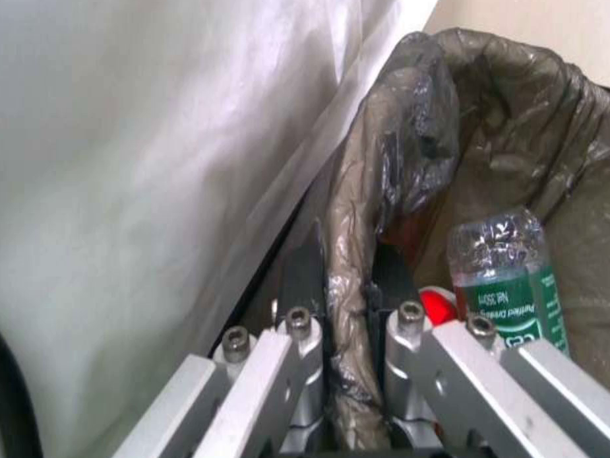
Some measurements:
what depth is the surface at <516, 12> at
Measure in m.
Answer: 0.427 m.
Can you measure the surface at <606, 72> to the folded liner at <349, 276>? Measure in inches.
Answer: 20.1 in.
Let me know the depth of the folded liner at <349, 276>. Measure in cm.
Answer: 10.6 cm.
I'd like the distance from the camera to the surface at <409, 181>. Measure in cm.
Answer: 14.2 cm.
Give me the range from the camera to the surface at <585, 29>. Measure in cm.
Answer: 40.0 cm.
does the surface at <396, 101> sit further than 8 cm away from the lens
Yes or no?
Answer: Yes.
